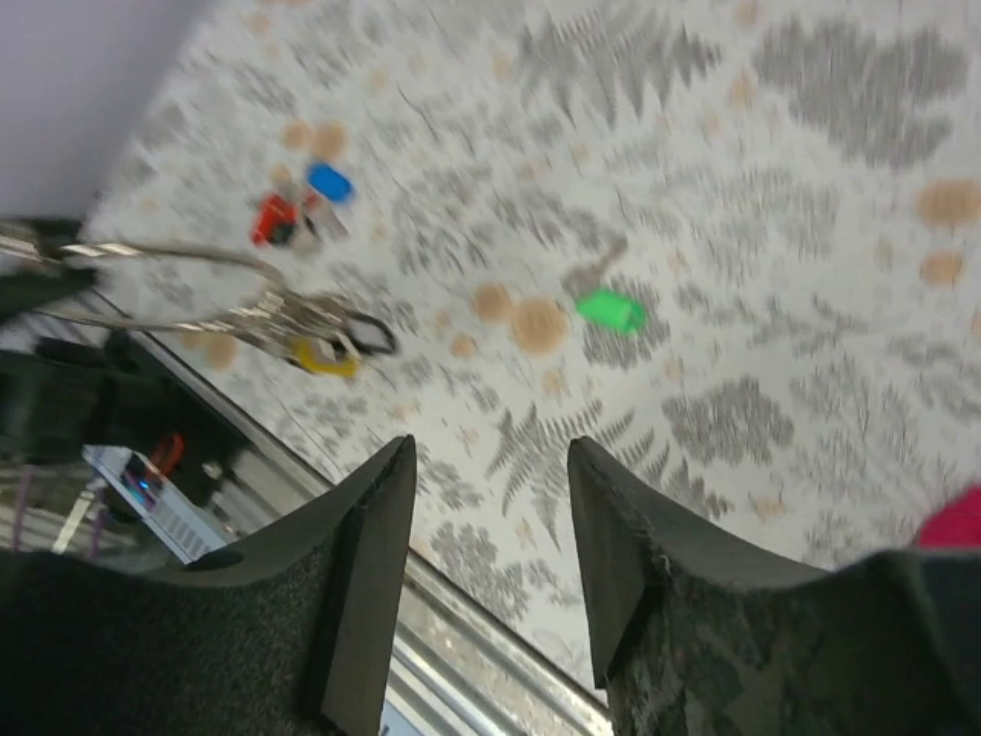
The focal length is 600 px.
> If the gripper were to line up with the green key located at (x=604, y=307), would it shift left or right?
right
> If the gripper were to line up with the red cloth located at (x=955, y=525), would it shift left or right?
right
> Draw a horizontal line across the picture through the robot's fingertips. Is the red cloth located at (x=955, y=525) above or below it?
below
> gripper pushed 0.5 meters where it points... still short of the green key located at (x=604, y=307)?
no
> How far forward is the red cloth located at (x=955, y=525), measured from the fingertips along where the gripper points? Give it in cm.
5.4 centimeters
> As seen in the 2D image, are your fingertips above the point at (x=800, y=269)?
no
